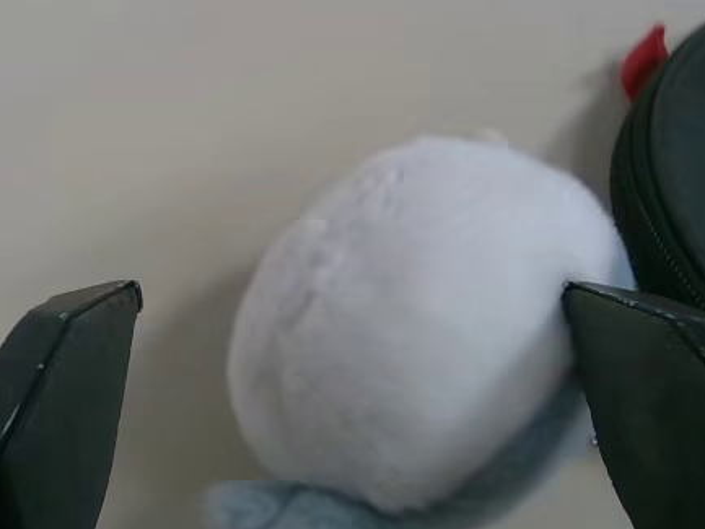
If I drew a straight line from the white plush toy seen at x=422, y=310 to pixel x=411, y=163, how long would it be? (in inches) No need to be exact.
1 inch
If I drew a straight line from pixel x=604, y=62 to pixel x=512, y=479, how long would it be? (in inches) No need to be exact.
7 inches
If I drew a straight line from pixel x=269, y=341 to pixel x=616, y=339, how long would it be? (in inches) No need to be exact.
2 inches
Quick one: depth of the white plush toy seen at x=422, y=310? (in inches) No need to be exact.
4 inches
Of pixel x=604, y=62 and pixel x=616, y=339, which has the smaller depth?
pixel x=616, y=339
